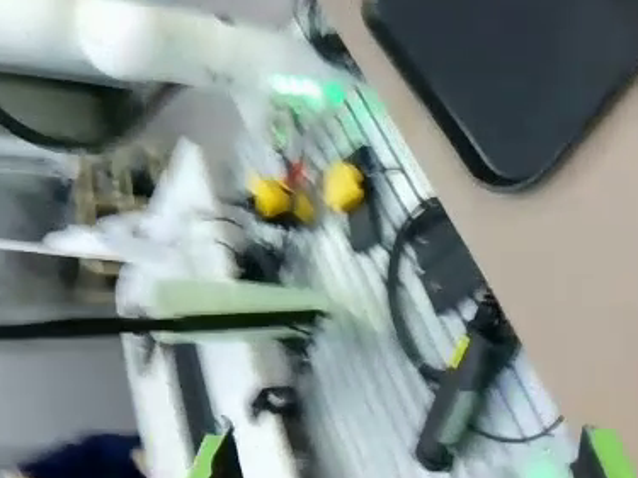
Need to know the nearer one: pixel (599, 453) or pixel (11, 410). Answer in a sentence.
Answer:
Checking pixel (599, 453) against pixel (11, 410), the one with less depth is pixel (599, 453).
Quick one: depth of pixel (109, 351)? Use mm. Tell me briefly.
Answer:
Pixel (109, 351) has a depth from the camera of 2980 millimeters.
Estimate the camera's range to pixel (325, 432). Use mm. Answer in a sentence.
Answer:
As far as I can tell, pixel (325, 432) is 915 millimeters from the camera.
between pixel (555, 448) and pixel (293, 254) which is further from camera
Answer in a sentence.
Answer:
Of pixel (555, 448) and pixel (293, 254), the one farther from the camera is pixel (293, 254).
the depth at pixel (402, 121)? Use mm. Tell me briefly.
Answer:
Looking through the camera, pixel (402, 121) is about 592 millimeters away.
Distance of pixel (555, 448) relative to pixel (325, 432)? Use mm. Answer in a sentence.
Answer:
A string stretched from pixel (325, 432) to pixel (555, 448) would measure 415 millimeters.
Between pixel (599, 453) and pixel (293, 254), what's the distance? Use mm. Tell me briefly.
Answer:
distance from pixel (599, 453) to pixel (293, 254) is roughly 917 millimeters
